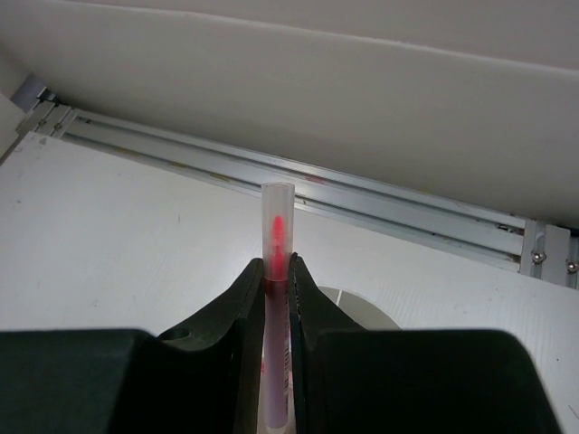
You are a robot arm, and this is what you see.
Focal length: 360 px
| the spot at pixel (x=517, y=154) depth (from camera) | 12.1 in. |
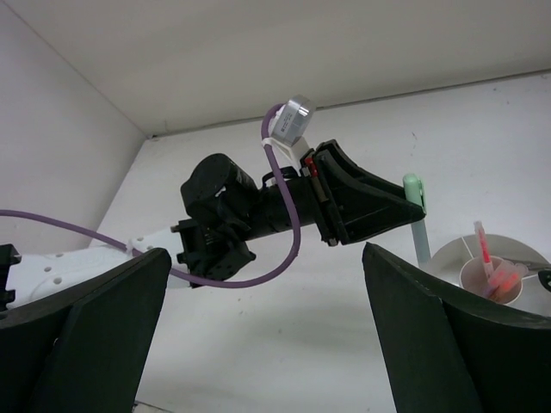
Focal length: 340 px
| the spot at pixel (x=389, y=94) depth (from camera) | 31.2 in. |
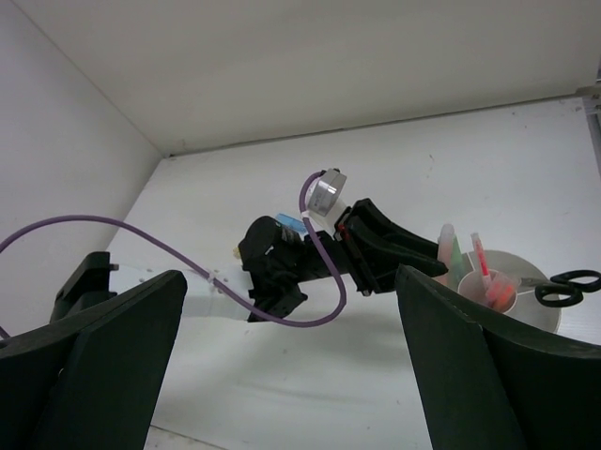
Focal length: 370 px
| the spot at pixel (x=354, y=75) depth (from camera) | 31.4 in. |
